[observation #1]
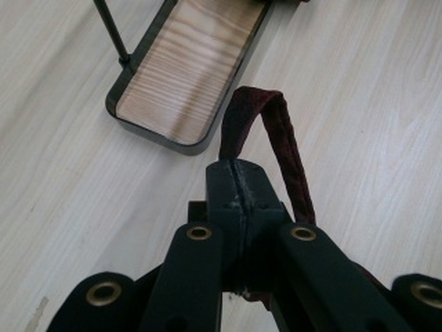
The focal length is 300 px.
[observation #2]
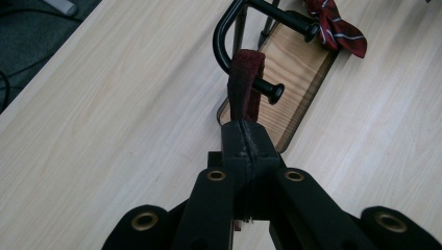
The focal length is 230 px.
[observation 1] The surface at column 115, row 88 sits 26.9 centimetres from the camera.
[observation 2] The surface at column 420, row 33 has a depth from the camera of 34.1 centimetres.
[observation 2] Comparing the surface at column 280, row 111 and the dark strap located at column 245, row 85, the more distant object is the surface at column 280, row 111.
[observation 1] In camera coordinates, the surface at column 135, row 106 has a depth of 28.2 centimetres.
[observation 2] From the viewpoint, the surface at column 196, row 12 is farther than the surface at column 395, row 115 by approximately 5.3 centimetres.
